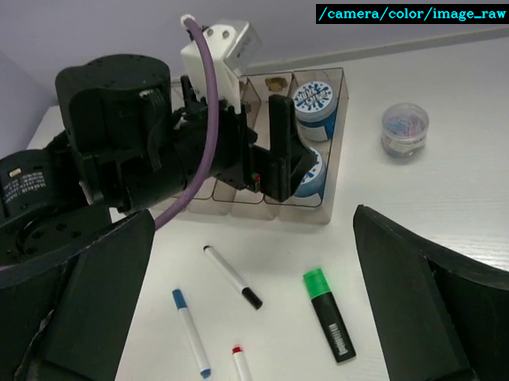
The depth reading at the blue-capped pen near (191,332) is 45.6 cm.
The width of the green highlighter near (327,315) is 2.6 cm.
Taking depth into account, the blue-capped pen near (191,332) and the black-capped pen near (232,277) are 8.7 cm apart.
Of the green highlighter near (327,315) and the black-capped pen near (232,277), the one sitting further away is the black-capped pen.
